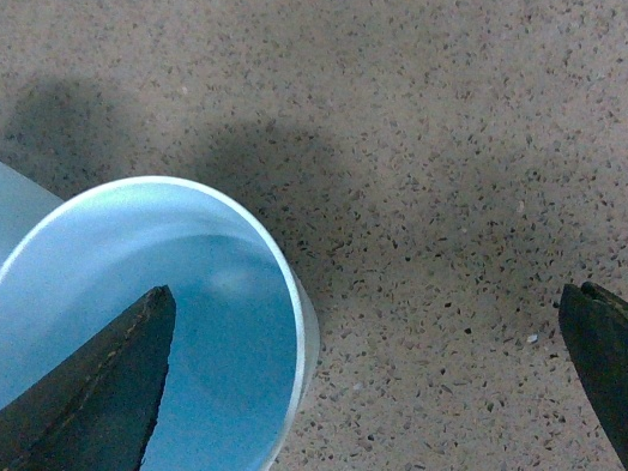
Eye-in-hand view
The Euclidean distance from the gripper fingertips to the blue cup at 131,236 is 3.0 inches.
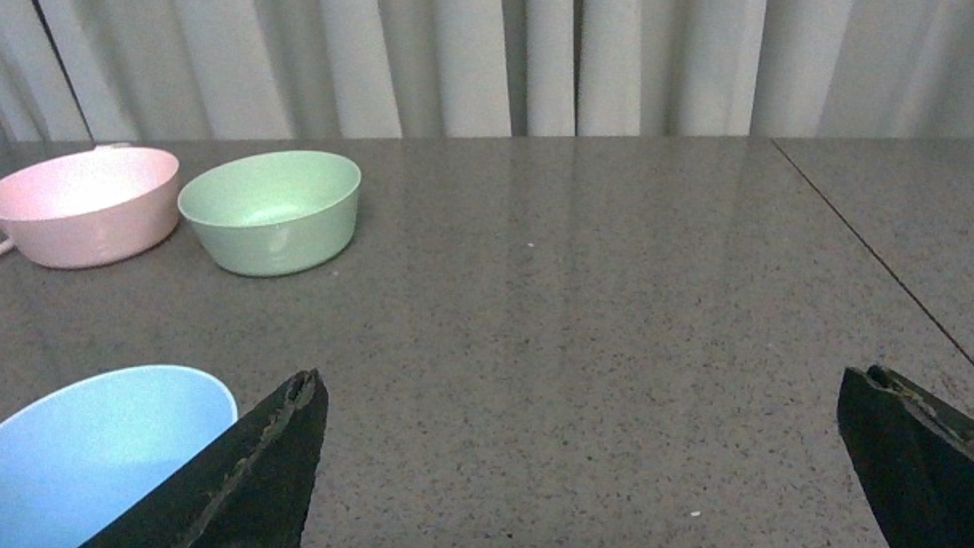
The Euclidean distance from the gripper fingertips to the blue cup at 84,452 is 8.1 inches.
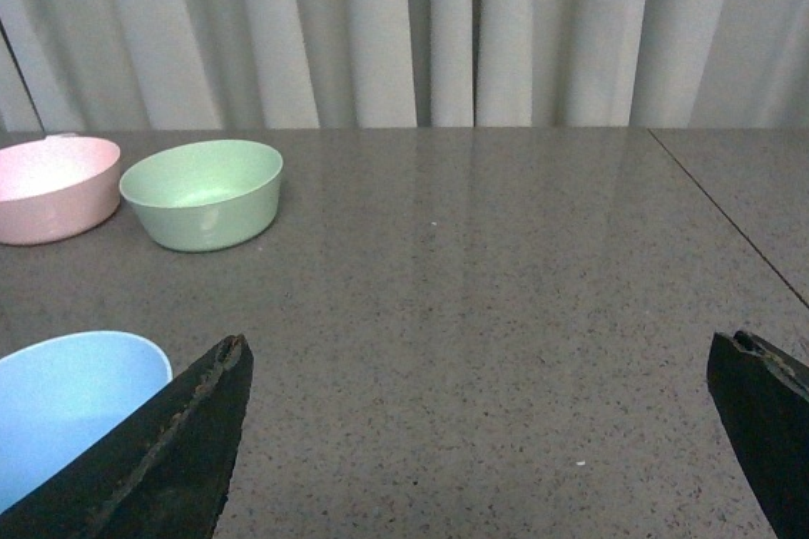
The Euclidean distance from the gripper fingertips to the blue cup at 36,408 is 8.0 inches.
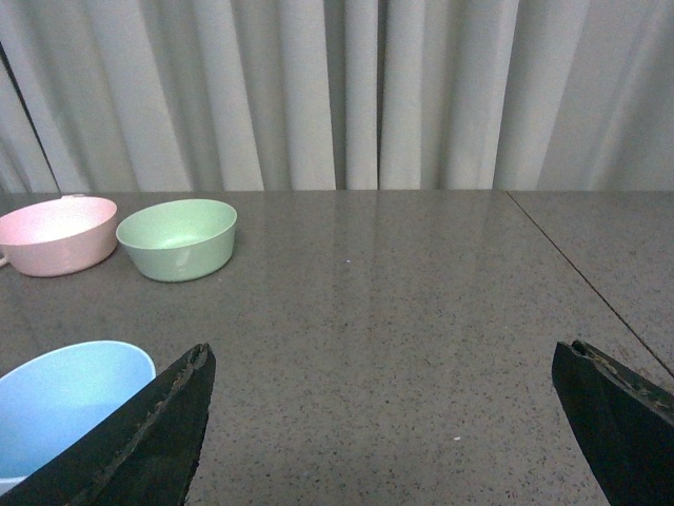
The Euclidean distance from the gripper fingertips to the blue cup at 55,397 is 8.0 inches.
